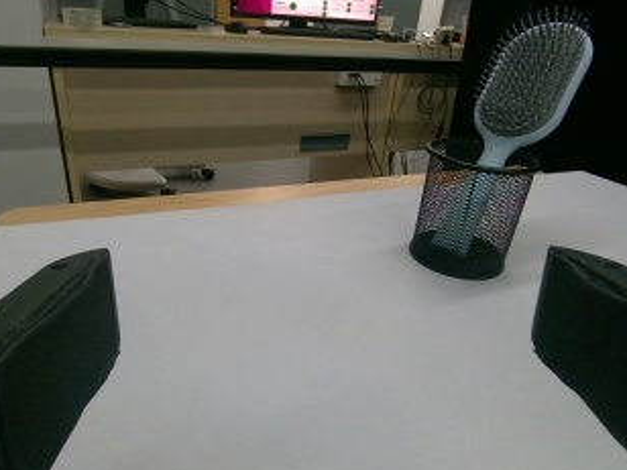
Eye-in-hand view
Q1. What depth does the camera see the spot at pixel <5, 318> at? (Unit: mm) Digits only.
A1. 61

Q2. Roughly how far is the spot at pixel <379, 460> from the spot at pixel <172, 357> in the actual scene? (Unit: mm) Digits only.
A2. 130

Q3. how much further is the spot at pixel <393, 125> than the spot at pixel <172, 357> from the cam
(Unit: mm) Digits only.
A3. 1508

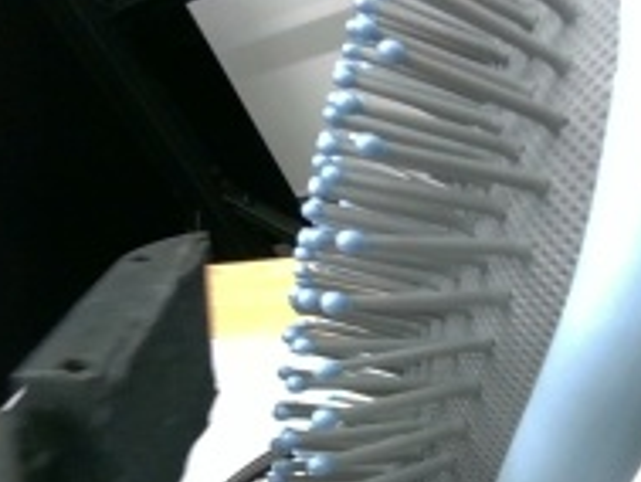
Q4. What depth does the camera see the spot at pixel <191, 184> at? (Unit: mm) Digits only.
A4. 1522

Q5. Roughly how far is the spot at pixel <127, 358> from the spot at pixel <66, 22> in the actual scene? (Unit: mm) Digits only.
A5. 1432

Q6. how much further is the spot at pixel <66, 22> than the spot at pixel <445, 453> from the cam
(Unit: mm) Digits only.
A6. 1297

